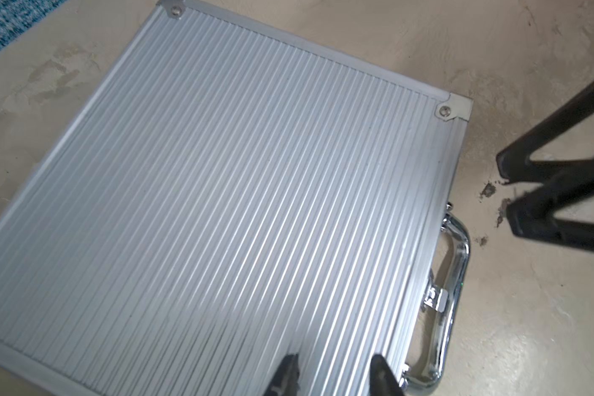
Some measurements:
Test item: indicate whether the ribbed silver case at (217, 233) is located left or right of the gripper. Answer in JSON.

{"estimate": "left"}

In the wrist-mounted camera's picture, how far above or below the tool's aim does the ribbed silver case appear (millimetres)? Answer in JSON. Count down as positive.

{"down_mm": -16}

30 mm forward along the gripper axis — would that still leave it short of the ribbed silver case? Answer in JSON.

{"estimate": true}

